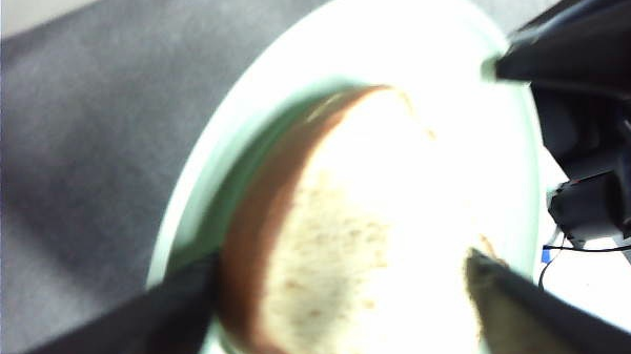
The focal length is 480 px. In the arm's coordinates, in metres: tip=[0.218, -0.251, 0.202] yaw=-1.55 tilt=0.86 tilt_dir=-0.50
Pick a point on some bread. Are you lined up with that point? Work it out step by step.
Bread: pixel (344, 303)
Where the gripper would land if lowered straight down: (343, 263)
Offset right in the image ≈ -0.001 m
Offset up in the image ≈ -0.011 m
Image right, in the arm's axes = (cos(yaw), sin(yaw)) = (cos(-1.55), sin(-1.55)) = (0.021, -1.000)
Image up, in the arm's axes = (-sin(yaw), cos(yaw)) = (1.000, 0.021)
Move = offset right · image right + offset up · image up = -0.001 · (0.021, -1.000) + (-0.011) · (1.000, 0.021) = (-0.011, 0.001) m
Goal = tip + move = (0.218, -0.251) + (-0.011, 0.001) = (0.207, -0.250) m
Length of the move = √((-0.011)² + 0.001²) = 0.011 m
Lined up (within 0.02 m)? 0.011 < 0.02, so yes
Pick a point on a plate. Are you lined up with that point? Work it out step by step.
Plate: pixel (414, 37)
Where the gripper would land if lowered straight down: (343, 263)
Offset right in the image ≈ 0.028 m
Offset up in the image ≈ 0.083 m
Image right, in the arm's axes = (cos(yaw), sin(yaw)) = (cos(-1.55), sin(-1.55)) = (0.021, -1.000)
Image up, in the arm's axes = (-sin(yaw), cos(yaw)) = (1.000, 0.021)
Move = offset right · image right + offset up · image up = 0.028 · (0.021, -1.000) + 0.083 · (1.000, 0.021) = (0.084, -0.026) m
Goal = tip + move = (0.218, -0.251) + (0.084, -0.026) = (0.302, -0.277) m
Length of the move = √(0.084² + (-0.026)²) = 0.088 m
Lined up (within 0.02 m)? 0.088 ≥ 0.02, so no
